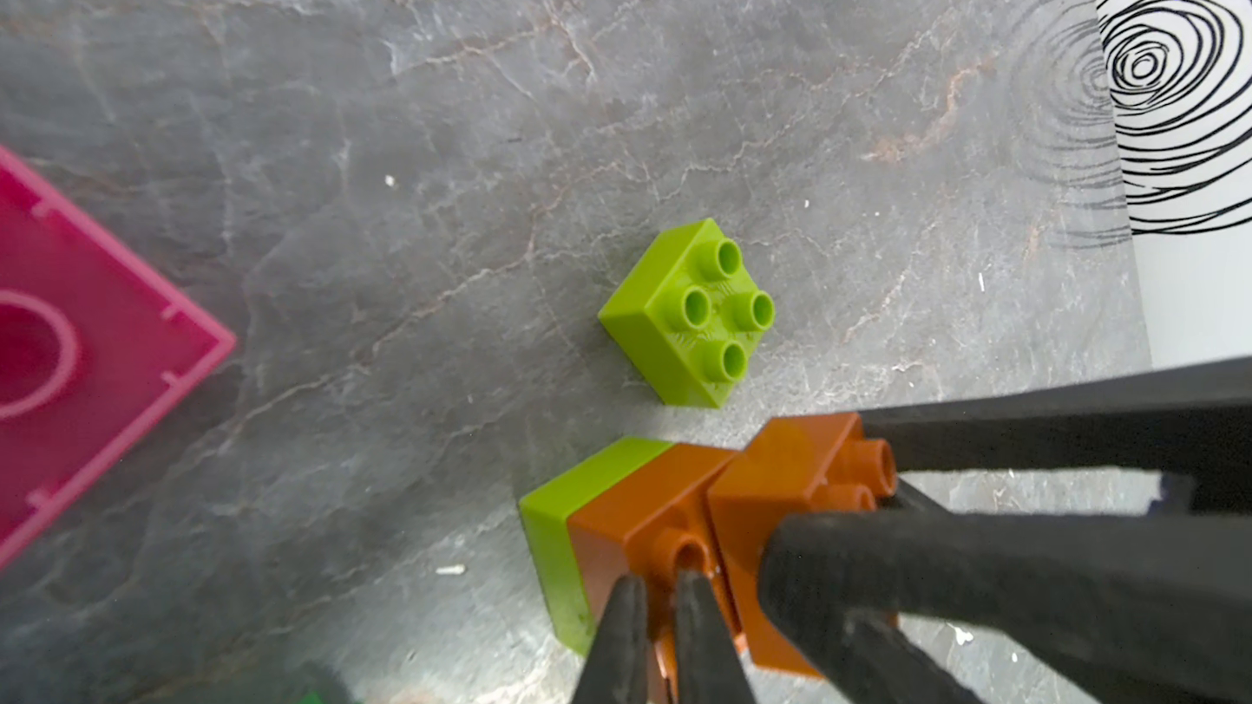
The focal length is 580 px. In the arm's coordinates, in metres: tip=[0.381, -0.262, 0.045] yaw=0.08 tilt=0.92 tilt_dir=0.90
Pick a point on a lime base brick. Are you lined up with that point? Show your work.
Lime base brick: pixel (566, 495)
Spot straight below the gripper: (656, 605)
Error right in the image: about 0.001 m
Error up in the image: about 0.012 m
Image right, in the arm's axes = (cos(yaw), sin(yaw)) = (cos(0.08), sin(0.08)) = (0.997, 0.080)
Image up, in the arm's axes = (-sin(yaw), cos(yaw)) = (-0.080, 0.997)
Move = error right * image right + error up * image up = 0.001 * (0.997, 0.080) + 0.012 * (-0.080, 0.997) = (0.000, 0.012) m
Target = tip + move = (0.381, -0.262) + (0.000, 0.012) = (0.381, -0.250) m
Distance to move = sqrt(0.000^2 + 0.012^2) = 0.012 m
Lined up (within 0.02 m)? 0.012 < 0.02, so yes
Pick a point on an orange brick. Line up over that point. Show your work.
Orange brick: pixel (809, 466)
Spot straight below the gripper: (656, 605)
Error right in the image: about 0.020 m
Error up in the image: about 0.020 m
Image right, in the arm's axes = (cos(yaw), sin(yaw)) = (cos(0.08), sin(0.08)) = (0.997, 0.080)
Image up, in the arm's axes = (-sin(yaw), cos(yaw)) = (-0.080, 0.997)
Move = error right * image right + error up * image up = 0.020 * (0.997, 0.080) + 0.020 * (-0.080, 0.997) = (0.018, 0.022) m
Target = tip + move = (0.381, -0.262) + (0.018, 0.022) = (0.399, -0.240) m
Distance to move = sqrt(0.018^2 + 0.022^2) = 0.028 m
Lined up before moving (within 0.02 m)? 0.028 >= 0.02, so no
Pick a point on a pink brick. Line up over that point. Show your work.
Pink brick: pixel (16, 347)
Spot straight below the gripper: (656, 605)
Error right in the image: about -0.078 m
Error up in the image: about 0.038 m
Image right, in the arm's axes = (cos(yaw), sin(yaw)) = (cos(0.08), sin(0.08)) = (0.997, 0.080)
Image up, in the arm's axes = (-sin(yaw), cos(yaw)) = (-0.080, 0.997)
Move = error right * image right + error up * image up = -0.078 * (0.997, 0.080) + 0.038 * (-0.080, 0.997) = (-0.081, 0.032) m
Target = tip + move = (0.381, -0.262) + (-0.081, 0.032) = (0.300, -0.230) m
Distance to move = sqrt((-0.081)^2 + 0.032^2) = 0.087 m
Lined up before moving (within 0.02 m)? 0.087 >= 0.02, so no
